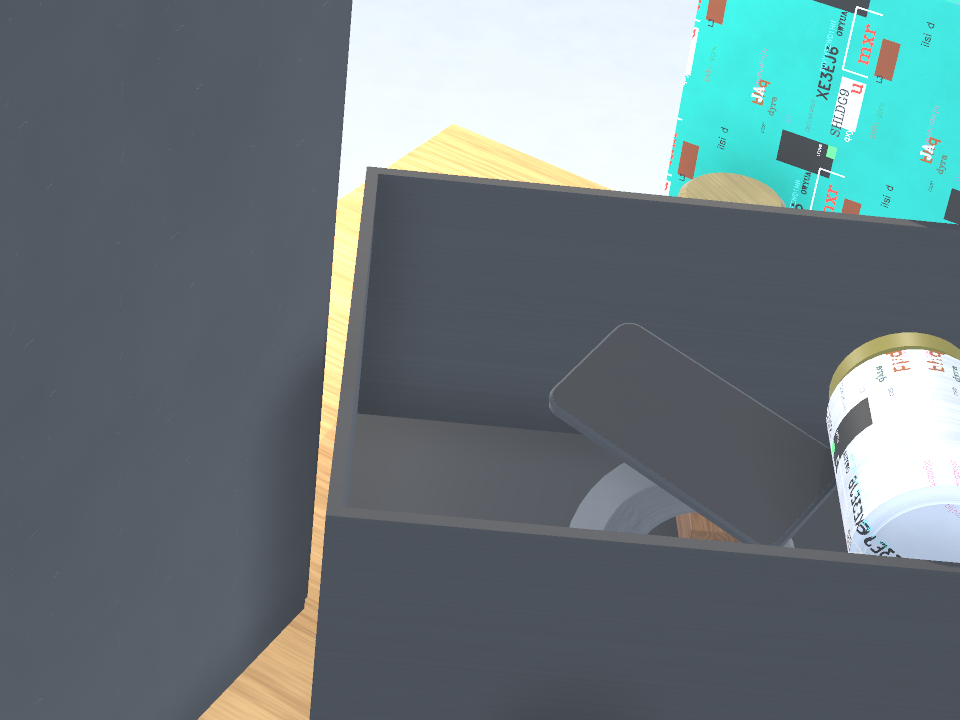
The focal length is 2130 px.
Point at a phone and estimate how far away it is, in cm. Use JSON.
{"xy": [696, 436], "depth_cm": 109.1}
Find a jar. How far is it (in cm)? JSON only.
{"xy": [898, 447], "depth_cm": 99.0}
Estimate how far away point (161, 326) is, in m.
0.88
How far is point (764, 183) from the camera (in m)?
1.32
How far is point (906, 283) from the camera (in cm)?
121.0
